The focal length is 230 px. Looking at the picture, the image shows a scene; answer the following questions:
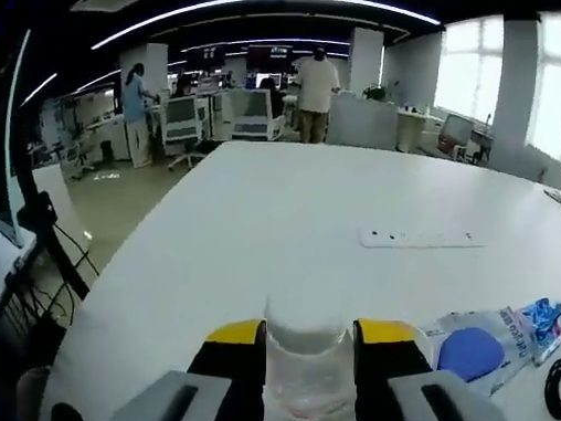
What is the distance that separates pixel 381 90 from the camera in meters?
2.99

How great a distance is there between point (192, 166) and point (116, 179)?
130.8 cm

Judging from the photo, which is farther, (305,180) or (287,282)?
(305,180)

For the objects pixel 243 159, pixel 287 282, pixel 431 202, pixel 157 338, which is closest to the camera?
pixel 157 338

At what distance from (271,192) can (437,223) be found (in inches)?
15.02

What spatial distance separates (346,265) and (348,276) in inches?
0.90

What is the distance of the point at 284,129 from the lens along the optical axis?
2.86 m

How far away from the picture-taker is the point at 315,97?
7.685 ft

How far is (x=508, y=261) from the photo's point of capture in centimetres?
29.4

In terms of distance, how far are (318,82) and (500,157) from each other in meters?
1.94

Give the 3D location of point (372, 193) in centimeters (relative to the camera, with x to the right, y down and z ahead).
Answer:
(22.2, -4.1, 53.2)

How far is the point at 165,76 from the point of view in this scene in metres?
4.49

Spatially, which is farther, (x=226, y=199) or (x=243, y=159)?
(x=243, y=159)

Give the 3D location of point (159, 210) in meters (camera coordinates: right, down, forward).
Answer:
(-0.277, -0.002, 0.481)

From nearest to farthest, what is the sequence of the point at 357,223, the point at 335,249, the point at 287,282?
the point at 287,282, the point at 335,249, the point at 357,223

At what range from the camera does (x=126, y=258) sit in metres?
0.35

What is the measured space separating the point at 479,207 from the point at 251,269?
0.63 meters

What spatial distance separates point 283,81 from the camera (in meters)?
3.00

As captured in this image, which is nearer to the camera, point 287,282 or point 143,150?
point 287,282

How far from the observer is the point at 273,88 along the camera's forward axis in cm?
258.4

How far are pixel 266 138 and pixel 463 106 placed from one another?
3.14m

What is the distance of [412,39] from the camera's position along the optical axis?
3780 millimetres

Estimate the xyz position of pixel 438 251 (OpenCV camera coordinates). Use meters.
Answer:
(0.284, 0.073, 0.345)
